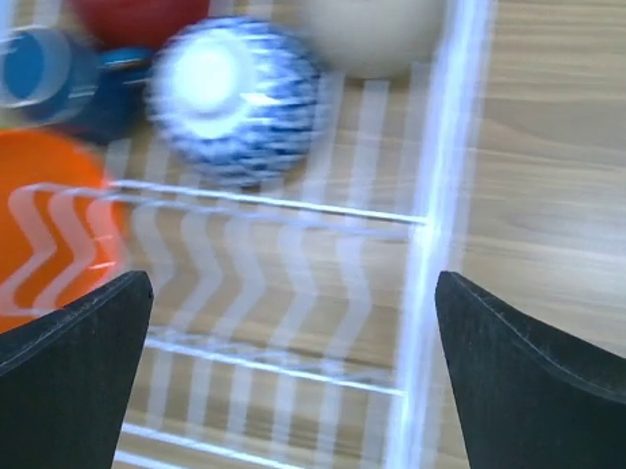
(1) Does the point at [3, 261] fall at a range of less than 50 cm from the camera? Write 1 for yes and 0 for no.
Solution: 1
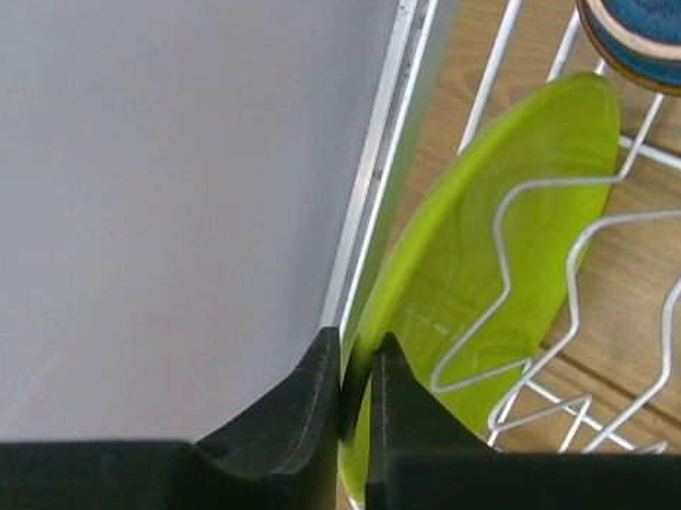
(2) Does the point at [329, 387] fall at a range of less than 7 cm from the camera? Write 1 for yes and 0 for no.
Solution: 0
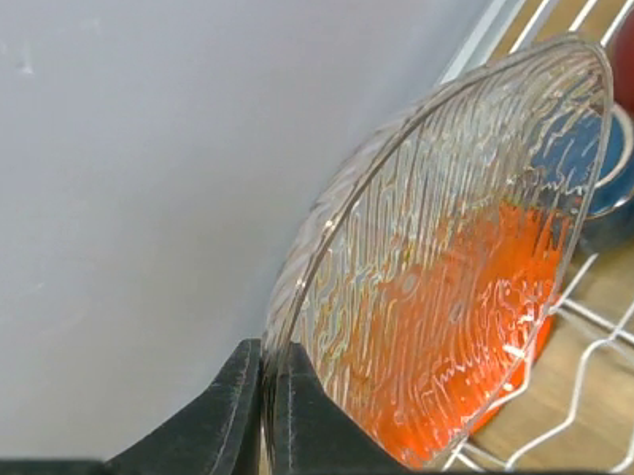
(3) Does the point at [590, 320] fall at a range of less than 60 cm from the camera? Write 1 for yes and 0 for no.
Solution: 1
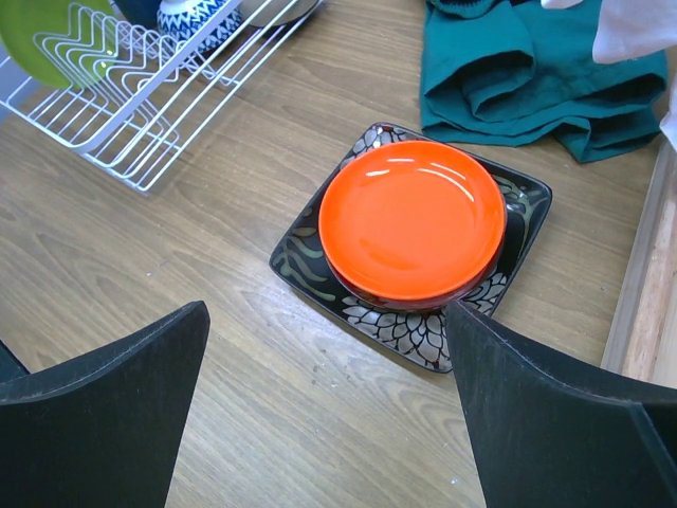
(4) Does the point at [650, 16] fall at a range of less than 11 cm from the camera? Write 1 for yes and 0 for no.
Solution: 0
